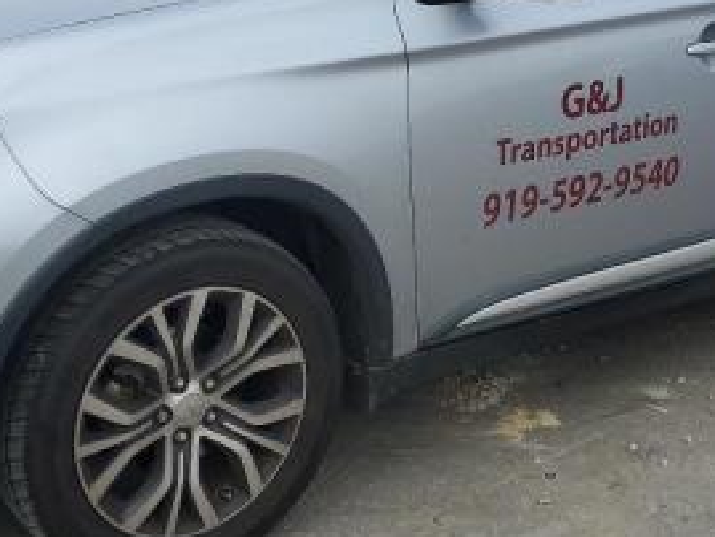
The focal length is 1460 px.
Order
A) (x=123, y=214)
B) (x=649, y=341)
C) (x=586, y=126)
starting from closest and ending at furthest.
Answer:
(x=123, y=214) → (x=586, y=126) → (x=649, y=341)

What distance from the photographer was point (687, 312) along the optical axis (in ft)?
16.1

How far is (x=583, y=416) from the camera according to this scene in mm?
4051

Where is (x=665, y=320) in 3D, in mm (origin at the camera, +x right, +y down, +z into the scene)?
(1012, 168, 4817)

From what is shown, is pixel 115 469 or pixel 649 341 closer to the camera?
pixel 115 469

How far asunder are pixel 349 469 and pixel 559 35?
3.93 feet

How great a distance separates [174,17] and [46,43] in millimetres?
283

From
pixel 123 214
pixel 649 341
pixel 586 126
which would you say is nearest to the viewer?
pixel 123 214

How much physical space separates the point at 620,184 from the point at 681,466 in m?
0.74

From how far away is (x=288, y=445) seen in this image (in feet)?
10.4

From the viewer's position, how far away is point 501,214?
133 inches

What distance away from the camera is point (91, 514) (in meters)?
2.92

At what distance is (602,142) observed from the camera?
3539 mm

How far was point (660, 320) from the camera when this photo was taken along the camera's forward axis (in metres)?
4.82

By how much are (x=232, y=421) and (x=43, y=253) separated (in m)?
0.62

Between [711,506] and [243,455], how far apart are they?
1182 millimetres

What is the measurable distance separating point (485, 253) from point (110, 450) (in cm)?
101

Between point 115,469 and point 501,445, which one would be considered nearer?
point 115,469

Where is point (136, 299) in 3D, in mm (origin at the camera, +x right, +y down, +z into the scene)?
(-427, 59, 2818)

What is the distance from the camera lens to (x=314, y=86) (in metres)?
3.01

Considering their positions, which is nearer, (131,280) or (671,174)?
(131,280)

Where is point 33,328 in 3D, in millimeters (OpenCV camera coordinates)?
(-617, 113, 2766)

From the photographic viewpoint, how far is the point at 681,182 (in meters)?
3.77
